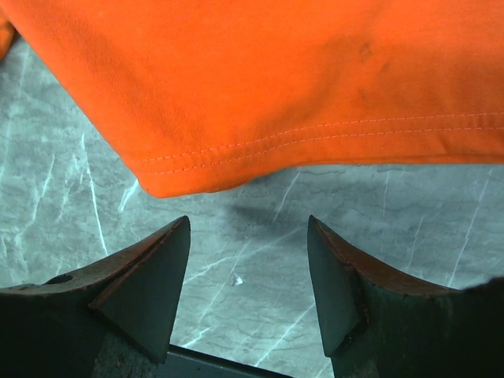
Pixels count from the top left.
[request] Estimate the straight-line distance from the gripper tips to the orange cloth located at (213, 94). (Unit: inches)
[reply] The fingertips are 2.5 inches from the orange cloth located at (213, 94).
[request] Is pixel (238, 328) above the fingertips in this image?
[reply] No.
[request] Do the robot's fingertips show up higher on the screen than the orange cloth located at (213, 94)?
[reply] No.
